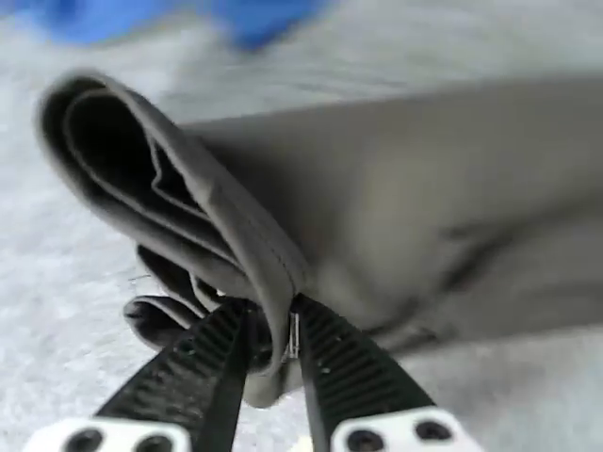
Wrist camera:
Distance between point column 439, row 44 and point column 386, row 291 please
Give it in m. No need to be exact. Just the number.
0.11

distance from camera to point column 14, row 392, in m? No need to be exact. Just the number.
0.26

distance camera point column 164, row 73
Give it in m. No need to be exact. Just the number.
0.18

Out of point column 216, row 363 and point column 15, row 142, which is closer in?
point column 216, row 363

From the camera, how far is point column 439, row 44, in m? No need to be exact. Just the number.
0.17

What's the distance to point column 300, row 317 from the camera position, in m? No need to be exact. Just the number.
0.12

